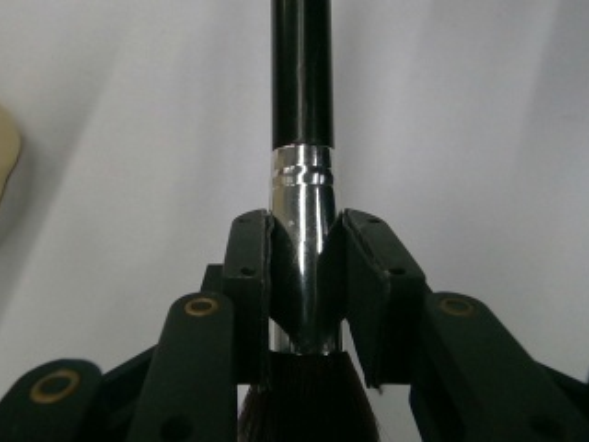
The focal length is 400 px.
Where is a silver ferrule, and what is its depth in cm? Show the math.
Position in the image: (300, 188)
Edges: (306, 146), (306, 352)
Size in the image = 352 - 146 = 206 px
Actual size ≈ 4.3 cm
Distance from the camera = focal length * actual size / size in the image = 400 * 4.3 / 206 = 8.3 cm
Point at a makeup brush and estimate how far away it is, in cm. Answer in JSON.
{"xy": [306, 406], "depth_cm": 7.6}
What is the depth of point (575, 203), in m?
0.158
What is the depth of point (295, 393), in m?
0.078
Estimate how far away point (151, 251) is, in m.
0.175
